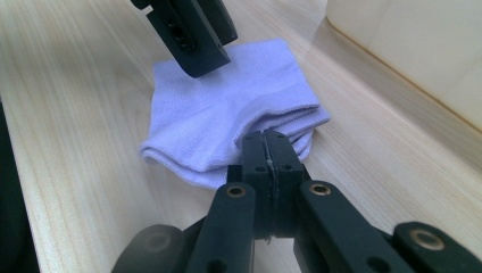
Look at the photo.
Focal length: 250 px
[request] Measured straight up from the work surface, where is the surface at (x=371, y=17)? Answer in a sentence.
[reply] Relative to the work surface, the height of the surface at (x=371, y=17) is 2.6 cm.
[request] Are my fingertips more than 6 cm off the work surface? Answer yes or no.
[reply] No.
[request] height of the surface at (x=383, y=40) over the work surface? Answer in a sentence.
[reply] Relative to the work surface, the height of the surface at (x=383, y=40) is 1.7 cm.
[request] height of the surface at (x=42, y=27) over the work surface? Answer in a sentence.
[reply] Measured up from the work surface, the surface at (x=42, y=27) is at 0.0 cm.
